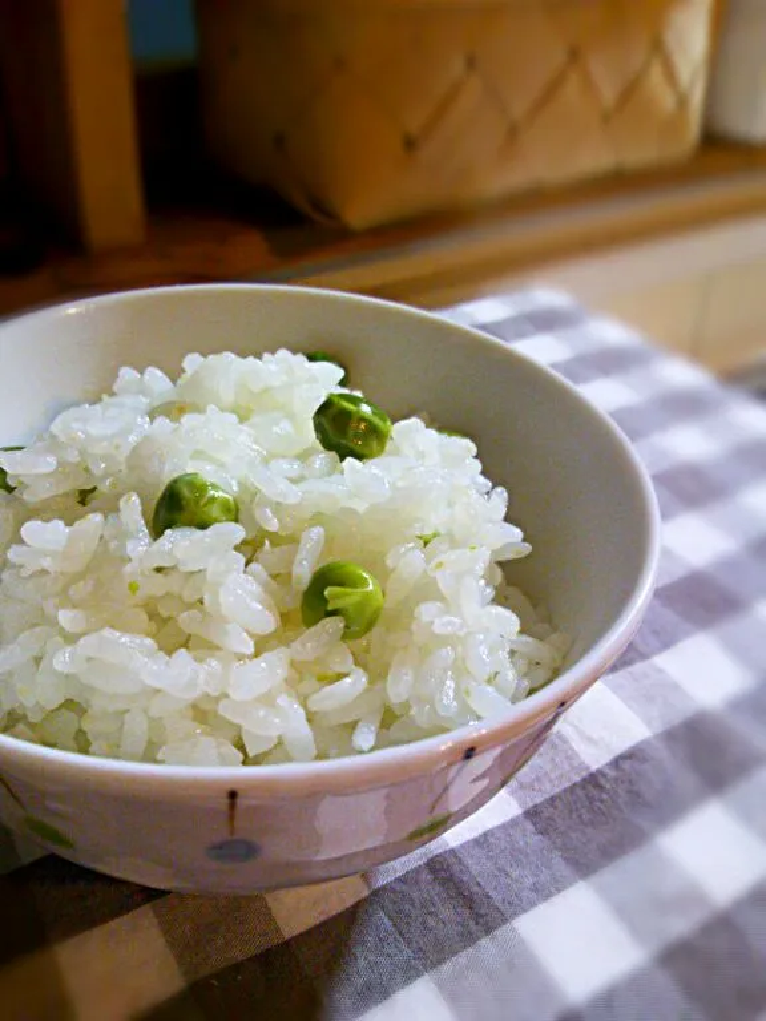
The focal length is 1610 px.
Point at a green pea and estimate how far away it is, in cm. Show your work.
Pixel: (192, 504)
Opposite edges: (154, 509), (236, 500)
Span in the image = sqrt((236 - 154)^2 + (509 - 500)^2) = 82 px
True span: about 1.0 cm
Depth = focal length * true span / span in the image = 1610 * 1.0 / 82 = 19.6 cm
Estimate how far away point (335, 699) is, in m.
0.186
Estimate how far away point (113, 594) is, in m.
0.191
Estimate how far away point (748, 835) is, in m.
0.213
